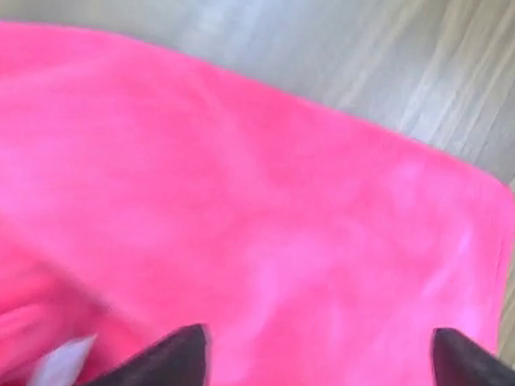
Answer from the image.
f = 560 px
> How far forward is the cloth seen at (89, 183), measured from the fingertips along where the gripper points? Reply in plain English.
Something like 3.2 inches.
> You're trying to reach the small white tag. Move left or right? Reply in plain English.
It's left for the small white tag.
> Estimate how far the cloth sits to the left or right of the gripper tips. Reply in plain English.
Roughly 3.6 inches to the left for the cloth.
